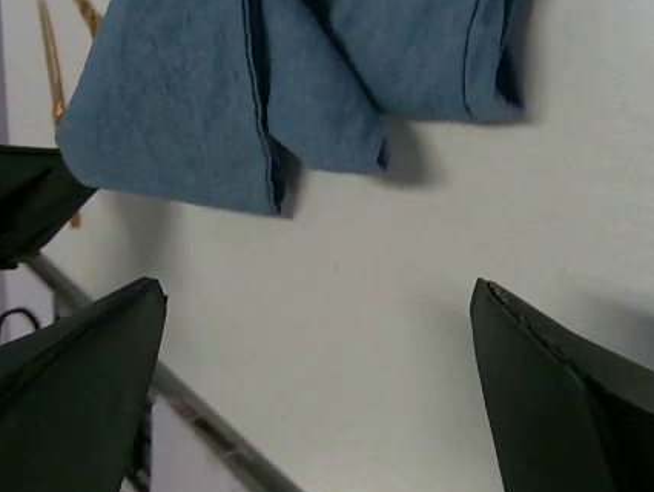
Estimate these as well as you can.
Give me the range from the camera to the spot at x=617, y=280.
18.3 cm

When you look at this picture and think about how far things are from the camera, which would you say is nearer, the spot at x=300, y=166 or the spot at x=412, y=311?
the spot at x=412, y=311

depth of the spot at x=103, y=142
31.0 cm

